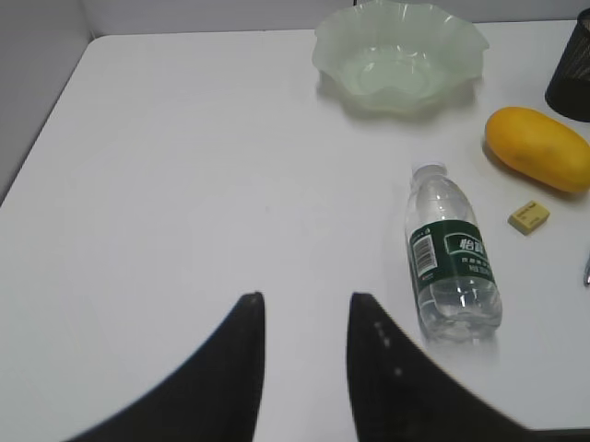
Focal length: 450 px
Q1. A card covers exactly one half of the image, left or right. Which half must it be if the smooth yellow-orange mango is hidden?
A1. Right.

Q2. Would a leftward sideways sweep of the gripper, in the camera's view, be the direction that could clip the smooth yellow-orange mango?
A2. No.

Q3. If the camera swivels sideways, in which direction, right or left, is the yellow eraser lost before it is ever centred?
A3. Left.

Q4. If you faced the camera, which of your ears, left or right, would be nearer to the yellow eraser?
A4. Left.

